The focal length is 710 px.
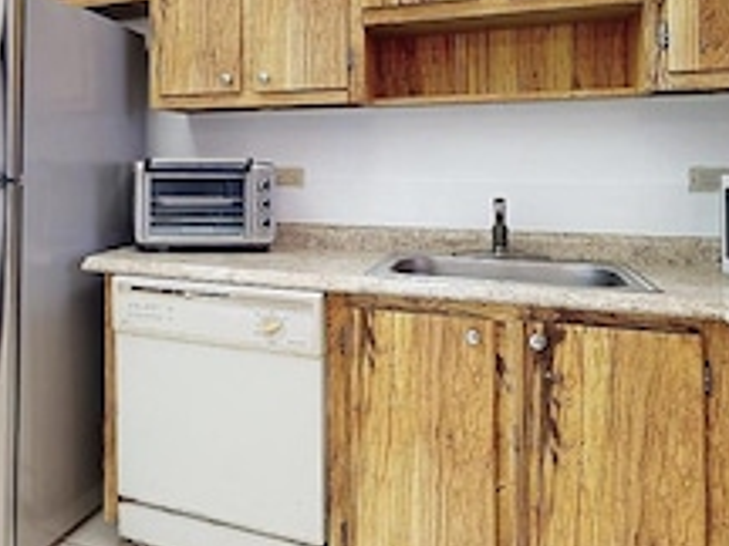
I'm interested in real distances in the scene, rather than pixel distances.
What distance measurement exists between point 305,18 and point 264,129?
55cm

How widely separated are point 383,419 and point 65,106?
51.4 inches

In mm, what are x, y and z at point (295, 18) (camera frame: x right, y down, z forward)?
(-239, -829, 2221)

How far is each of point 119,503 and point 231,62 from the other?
4.76 ft

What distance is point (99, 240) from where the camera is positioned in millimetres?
2303

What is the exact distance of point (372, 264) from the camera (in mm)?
2236

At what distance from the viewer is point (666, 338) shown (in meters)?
1.89

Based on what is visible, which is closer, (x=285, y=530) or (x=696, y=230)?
(x=285, y=530)

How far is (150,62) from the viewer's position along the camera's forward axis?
2464 mm

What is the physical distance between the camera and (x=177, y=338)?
206 centimetres

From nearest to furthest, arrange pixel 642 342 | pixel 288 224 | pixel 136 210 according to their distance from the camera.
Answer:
pixel 642 342, pixel 136 210, pixel 288 224

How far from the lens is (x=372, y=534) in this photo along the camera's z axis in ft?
6.77

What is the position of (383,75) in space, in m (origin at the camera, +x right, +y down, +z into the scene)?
(0.03, -0.68, 2.44)

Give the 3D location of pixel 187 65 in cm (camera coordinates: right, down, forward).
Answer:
(-62, -72, 229)

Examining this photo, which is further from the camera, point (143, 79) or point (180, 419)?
point (143, 79)

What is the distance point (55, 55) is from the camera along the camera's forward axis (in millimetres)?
1965

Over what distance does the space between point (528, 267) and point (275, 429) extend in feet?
3.14

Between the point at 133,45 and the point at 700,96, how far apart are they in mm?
1829

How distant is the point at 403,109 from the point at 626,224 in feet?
2.50

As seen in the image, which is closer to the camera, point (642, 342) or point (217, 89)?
point (642, 342)

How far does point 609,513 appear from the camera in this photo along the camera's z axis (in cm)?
196

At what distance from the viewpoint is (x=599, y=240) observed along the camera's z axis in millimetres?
2537

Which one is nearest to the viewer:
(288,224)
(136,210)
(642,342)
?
(642,342)
